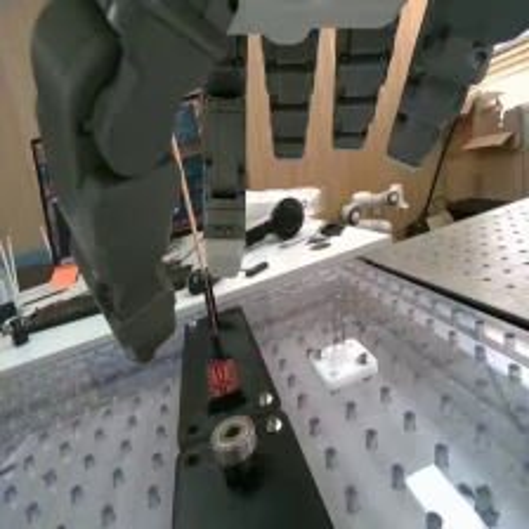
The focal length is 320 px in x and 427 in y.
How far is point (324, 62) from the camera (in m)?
2.61
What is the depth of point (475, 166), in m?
2.78
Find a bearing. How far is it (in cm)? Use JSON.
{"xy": [234, 440], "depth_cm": 16.3}
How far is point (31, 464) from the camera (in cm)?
23.1
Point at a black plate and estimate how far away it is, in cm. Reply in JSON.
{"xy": [268, 478], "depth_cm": 16.0}
